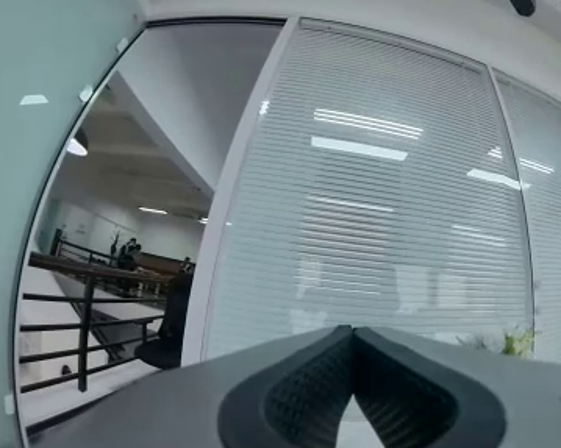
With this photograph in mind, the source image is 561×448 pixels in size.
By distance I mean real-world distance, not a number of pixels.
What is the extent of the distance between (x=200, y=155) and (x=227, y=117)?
49.8 centimetres

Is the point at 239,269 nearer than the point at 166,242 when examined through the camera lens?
Yes

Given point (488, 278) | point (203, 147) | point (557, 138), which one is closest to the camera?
point (488, 278)

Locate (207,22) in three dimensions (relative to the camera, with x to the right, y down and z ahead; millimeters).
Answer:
(-466, -1059, 1073)

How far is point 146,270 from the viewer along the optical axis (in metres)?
4.377

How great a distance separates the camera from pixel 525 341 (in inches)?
10.32

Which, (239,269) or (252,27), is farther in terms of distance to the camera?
(252,27)

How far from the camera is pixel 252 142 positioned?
781mm

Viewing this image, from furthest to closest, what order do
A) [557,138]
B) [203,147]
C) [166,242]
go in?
1. [166,242]
2. [203,147]
3. [557,138]

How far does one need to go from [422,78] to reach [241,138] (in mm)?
845

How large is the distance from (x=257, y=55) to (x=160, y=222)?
4.008 m

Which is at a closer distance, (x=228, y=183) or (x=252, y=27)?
(x=228, y=183)

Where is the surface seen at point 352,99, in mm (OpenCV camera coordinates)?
(255, -488, 813)

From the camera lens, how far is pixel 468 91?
0.795 m

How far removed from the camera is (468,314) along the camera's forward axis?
1.831 feet

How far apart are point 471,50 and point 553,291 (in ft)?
4.494

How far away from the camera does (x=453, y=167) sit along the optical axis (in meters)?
0.696

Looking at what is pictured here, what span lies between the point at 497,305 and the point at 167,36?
2.084 metres

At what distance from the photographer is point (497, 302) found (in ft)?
1.798

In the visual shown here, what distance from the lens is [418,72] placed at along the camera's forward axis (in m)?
0.841

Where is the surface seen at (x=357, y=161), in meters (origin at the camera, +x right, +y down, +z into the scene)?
(0.246, -0.210, 0.736)

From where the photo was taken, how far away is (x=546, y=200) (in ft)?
1.950

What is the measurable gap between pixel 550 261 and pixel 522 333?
2.146 ft
